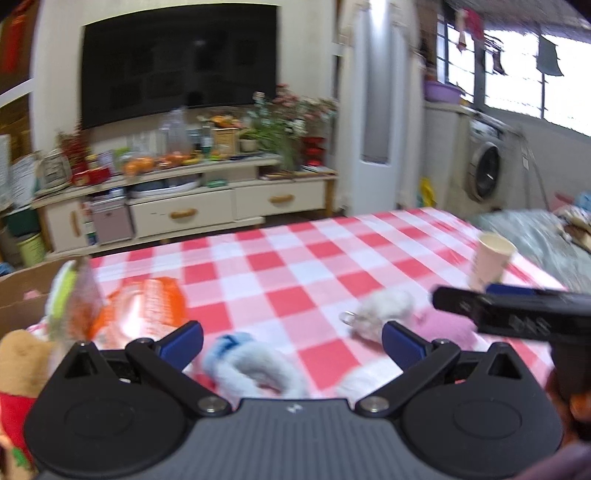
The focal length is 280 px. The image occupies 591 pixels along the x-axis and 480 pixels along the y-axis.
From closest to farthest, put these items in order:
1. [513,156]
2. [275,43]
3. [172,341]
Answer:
[172,341] → [275,43] → [513,156]

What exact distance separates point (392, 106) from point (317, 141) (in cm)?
51.6

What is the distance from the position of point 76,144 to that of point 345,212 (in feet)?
5.315

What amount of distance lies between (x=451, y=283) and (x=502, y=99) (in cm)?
253.2

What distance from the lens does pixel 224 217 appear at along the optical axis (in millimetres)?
1361

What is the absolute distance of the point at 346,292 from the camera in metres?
0.363

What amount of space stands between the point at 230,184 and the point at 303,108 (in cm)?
63.6

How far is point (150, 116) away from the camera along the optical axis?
47.99 inches

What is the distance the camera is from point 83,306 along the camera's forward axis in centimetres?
18.8

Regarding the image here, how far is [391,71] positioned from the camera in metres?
1.164

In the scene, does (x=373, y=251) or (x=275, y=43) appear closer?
(x=373, y=251)

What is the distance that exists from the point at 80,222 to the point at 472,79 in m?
2.977

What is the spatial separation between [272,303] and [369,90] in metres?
1.404

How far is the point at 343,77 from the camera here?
128.1cm

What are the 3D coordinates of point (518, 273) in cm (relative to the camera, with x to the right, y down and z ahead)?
(42.5, 2.5, 39.9)

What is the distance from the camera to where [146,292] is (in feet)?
0.746

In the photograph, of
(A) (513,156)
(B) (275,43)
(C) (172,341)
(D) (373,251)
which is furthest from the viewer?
(A) (513,156)

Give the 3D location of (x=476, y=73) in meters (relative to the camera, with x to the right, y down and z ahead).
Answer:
(1.570, -1.604, 1.587)

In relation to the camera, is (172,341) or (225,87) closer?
(172,341)

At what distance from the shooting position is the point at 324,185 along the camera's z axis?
4.985 feet

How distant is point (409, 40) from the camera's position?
3.493ft

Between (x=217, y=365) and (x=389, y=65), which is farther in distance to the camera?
(x=389, y=65)

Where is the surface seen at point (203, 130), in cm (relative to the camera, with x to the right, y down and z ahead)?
(-48.1, -68.1, 130.7)
